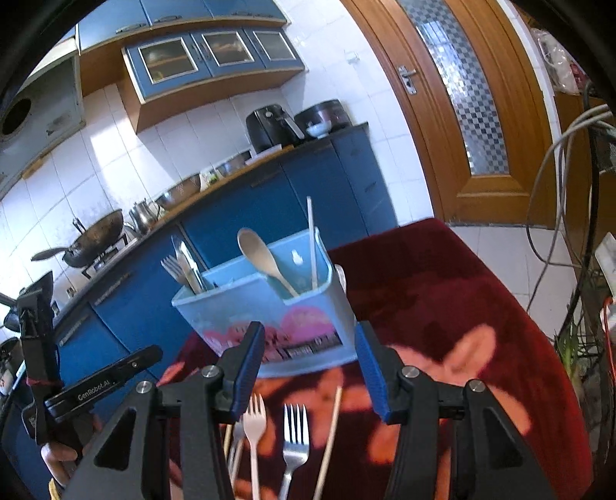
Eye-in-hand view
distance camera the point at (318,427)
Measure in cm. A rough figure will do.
~19 cm
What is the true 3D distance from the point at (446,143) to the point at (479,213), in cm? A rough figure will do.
~48 cm
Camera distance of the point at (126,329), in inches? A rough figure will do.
~21 in
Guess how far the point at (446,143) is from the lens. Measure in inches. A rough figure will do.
~41 in
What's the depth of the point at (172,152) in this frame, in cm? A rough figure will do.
~101 cm
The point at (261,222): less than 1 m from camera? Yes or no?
yes
